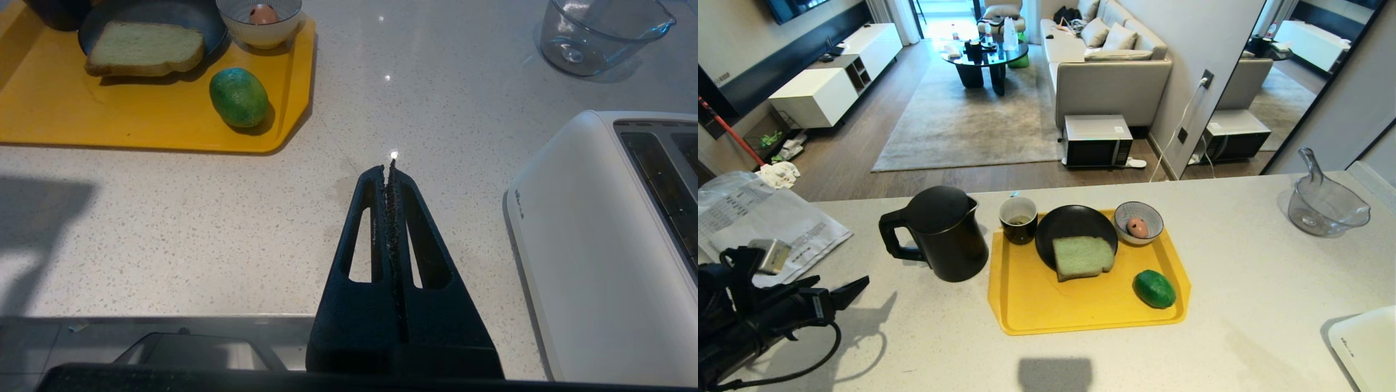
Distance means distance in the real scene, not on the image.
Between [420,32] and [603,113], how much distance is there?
13.08 inches

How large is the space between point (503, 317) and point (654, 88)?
1.425ft

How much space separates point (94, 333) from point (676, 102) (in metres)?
0.754

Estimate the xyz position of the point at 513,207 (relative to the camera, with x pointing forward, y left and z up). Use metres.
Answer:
(0.363, -0.169, -0.012)

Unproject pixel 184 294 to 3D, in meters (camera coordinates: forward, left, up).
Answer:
(0.332, 0.155, -0.093)

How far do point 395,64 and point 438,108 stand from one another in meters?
0.096

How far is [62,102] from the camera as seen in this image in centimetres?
44.4

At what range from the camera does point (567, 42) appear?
511 millimetres

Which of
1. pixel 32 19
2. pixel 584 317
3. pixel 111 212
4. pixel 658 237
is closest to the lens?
pixel 658 237

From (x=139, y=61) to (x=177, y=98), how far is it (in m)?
0.059

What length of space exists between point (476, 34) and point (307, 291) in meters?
0.468

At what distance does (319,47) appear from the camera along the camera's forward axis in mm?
514

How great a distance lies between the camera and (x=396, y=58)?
1.668 ft

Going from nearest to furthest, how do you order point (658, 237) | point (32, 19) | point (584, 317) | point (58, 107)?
point (658, 237)
point (584, 317)
point (58, 107)
point (32, 19)

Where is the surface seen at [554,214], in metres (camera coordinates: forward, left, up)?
(0.300, -0.176, -0.015)

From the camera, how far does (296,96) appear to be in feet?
1.417

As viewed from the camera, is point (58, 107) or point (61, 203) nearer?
point (61, 203)

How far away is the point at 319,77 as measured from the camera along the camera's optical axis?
482 millimetres

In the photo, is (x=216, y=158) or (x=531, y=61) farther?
(x=531, y=61)

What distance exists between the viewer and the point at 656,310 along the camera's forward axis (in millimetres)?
210

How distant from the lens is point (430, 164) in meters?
0.417

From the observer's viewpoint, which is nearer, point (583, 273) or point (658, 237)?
point (658, 237)

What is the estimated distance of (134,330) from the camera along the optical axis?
0.316 metres
